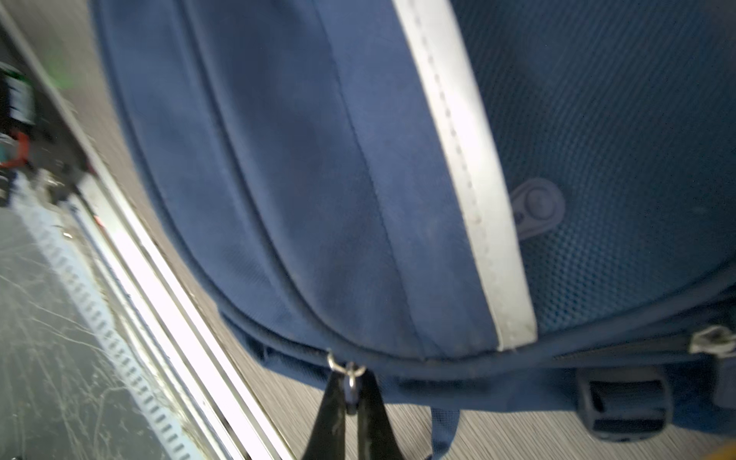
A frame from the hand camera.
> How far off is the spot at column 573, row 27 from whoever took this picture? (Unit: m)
0.060
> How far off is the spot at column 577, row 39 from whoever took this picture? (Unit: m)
0.060
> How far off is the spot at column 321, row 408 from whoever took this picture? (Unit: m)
0.071
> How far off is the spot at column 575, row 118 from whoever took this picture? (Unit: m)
0.061
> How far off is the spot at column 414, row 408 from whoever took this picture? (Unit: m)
0.202
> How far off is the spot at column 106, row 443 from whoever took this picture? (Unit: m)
0.296
